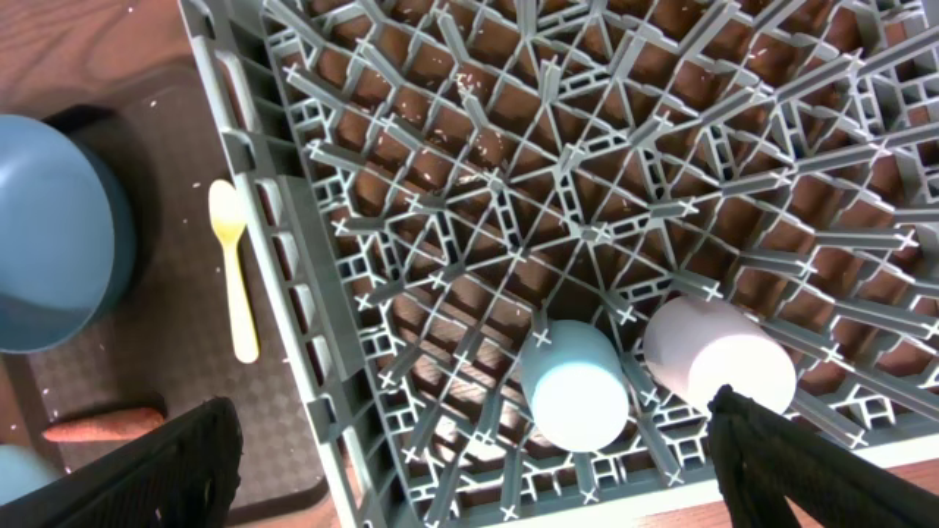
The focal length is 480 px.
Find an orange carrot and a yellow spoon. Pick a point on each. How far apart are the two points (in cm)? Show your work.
Orange carrot: at (128, 424), depth ≈ 42.8 cm
Yellow spoon: at (226, 213), depth ≈ 41.1 cm
Offset across the image ≈ 21.4 cm
Depth offset = 42.8 - 41.1 = 1.7 cm
Distance = sqrt(offset across the image^2 + depth offset^2) = sqrt(21.4^2 + 1.7^2) = 21.5 cm
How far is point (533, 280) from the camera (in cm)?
38.5
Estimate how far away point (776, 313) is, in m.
0.35
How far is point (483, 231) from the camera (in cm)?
37.1
